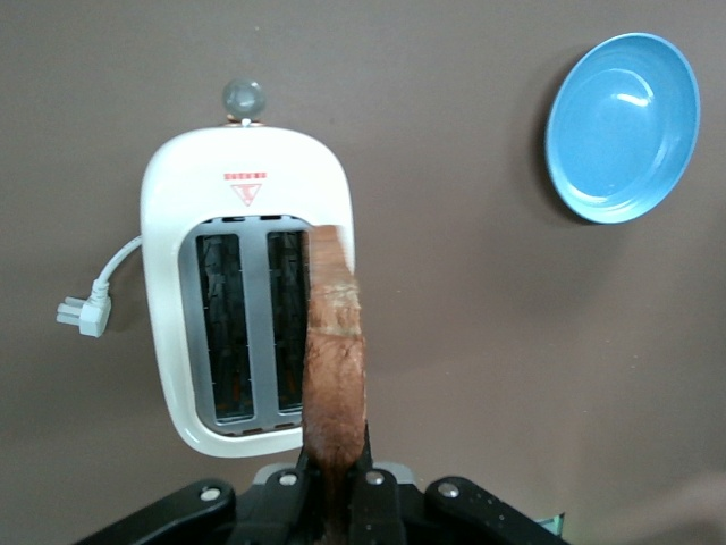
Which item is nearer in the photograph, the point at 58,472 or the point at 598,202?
the point at 58,472

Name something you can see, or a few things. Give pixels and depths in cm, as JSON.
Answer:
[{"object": "white toaster", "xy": [244, 183], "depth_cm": 25.3}]

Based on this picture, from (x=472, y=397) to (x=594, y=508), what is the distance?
323 mm

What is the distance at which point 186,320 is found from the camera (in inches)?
10.56

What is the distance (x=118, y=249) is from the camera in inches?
15.43

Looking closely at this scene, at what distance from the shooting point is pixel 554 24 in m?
0.448

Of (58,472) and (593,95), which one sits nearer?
(58,472)

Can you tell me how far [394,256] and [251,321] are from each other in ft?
0.723

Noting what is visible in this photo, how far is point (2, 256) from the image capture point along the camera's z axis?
0.369 metres

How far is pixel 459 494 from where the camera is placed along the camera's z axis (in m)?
0.108

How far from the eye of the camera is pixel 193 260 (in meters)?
0.261

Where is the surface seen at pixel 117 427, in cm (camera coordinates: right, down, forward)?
(-24.9, 15.0, 43.5)

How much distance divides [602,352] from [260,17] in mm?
566

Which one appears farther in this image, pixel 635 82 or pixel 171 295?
pixel 635 82

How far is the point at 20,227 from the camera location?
1.204 feet

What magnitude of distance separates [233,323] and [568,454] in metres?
0.554

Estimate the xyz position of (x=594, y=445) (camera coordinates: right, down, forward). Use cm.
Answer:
(33.2, 24.5, 63.4)

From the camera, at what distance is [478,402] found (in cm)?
55.5
